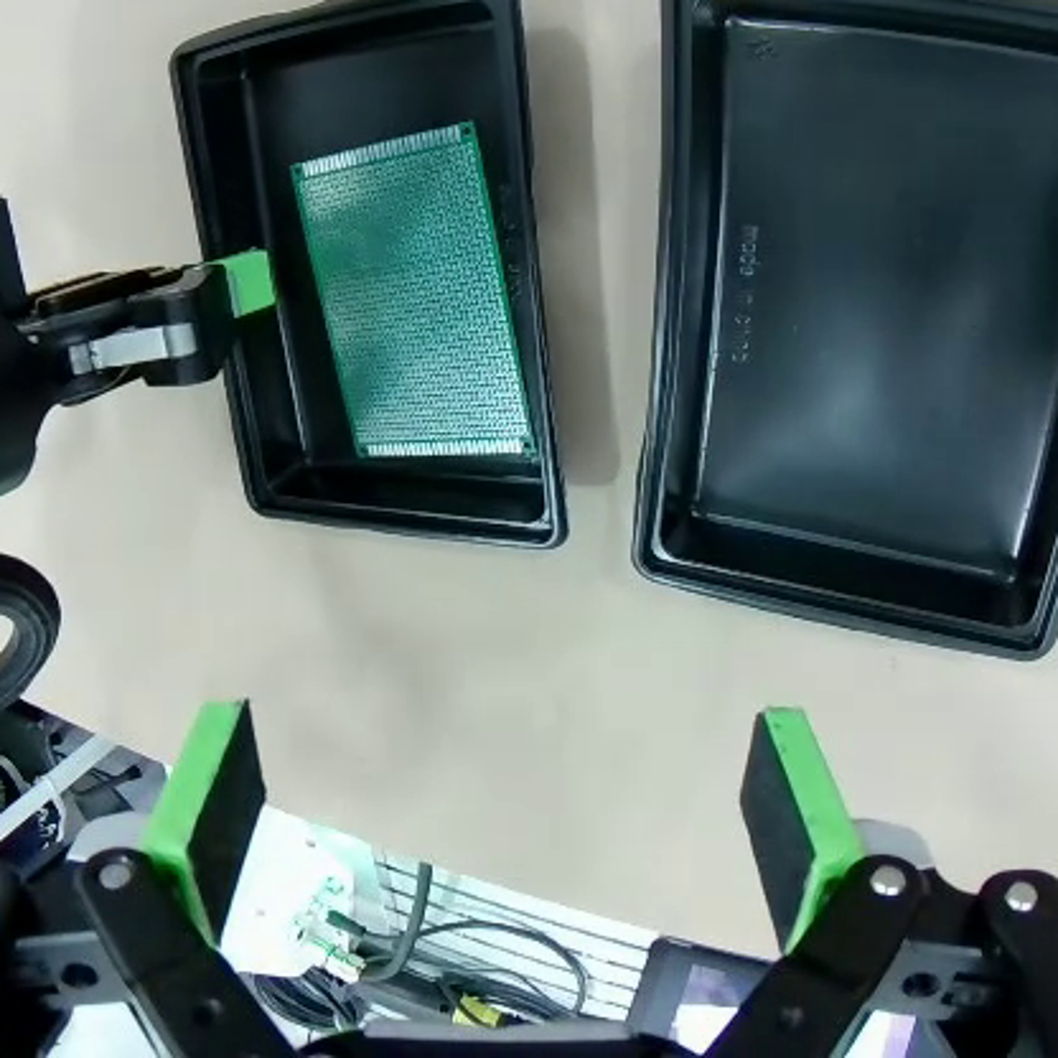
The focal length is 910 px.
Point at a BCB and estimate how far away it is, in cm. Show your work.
Pixel: (418, 298)
Endpoints: (381, 143), (444, 455)
Span in the image = √((444 - 381)² + (455 - 143)²) = 318 px
Actual span ≈ 12.0 cm
Distance = focal length · actual span / span in the image = 910 · 12.0 / 318 = 34.3 cm
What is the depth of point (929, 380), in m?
0.257
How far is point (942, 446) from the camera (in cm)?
26.3
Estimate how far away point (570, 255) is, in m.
0.300
